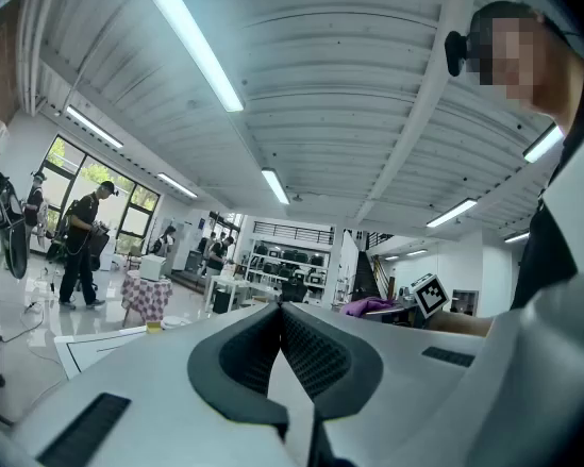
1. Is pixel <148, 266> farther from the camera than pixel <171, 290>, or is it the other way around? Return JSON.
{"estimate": "pixel <171, 290>"}
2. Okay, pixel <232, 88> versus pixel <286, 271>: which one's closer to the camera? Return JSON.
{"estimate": "pixel <232, 88>"}
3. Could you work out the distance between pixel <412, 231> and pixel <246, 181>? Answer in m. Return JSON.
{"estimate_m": 4.79}
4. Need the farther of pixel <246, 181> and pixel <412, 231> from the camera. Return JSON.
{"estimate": "pixel <412, 231>"}
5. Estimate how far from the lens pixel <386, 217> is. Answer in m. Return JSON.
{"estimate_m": 4.06}
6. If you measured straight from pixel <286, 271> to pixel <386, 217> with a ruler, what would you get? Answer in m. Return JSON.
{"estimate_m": 3.04}
